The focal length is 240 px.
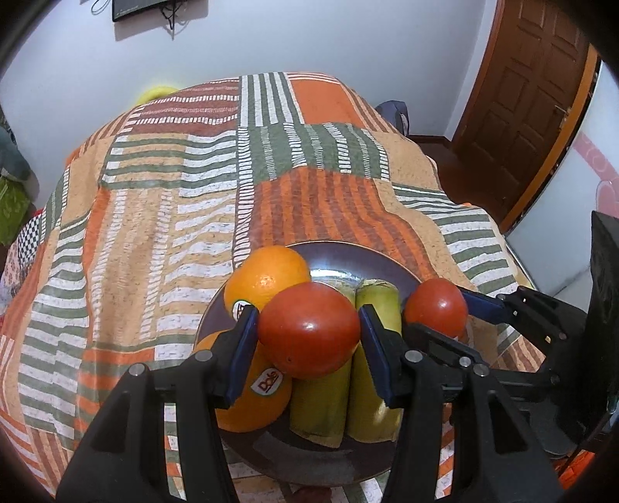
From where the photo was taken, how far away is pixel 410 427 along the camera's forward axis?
0.148ft

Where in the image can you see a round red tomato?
(308,329)

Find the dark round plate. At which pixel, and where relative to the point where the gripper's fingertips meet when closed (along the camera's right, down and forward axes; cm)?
[391, 267], offset (6.7, -2.0, 5.9)

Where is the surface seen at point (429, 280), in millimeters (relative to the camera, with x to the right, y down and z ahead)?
(84, 22, 152)

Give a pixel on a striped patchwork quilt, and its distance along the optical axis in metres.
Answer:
(155, 216), 0.226 metres

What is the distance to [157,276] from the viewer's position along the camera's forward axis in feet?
0.65

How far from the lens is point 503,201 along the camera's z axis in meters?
1.38

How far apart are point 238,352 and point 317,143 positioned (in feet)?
0.94

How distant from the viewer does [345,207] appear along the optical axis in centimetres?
27.5

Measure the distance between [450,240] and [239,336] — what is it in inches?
9.57

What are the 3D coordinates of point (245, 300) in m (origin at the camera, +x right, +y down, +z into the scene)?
(-0.037, 0.030, 0.131)

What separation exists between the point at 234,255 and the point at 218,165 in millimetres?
147

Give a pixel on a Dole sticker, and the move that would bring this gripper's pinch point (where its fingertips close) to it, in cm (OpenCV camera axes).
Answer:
(267,382), offset (-2.3, 3.6, -1.9)

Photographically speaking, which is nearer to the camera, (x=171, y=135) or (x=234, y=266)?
(x=234, y=266)

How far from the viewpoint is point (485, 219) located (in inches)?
10.83

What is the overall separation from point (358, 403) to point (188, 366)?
105 mm

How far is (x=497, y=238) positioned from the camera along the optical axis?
273 mm

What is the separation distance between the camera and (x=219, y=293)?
0.566 feet

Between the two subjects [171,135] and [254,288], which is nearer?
[254,288]

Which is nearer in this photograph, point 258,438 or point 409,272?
point 258,438

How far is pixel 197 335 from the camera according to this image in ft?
0.51
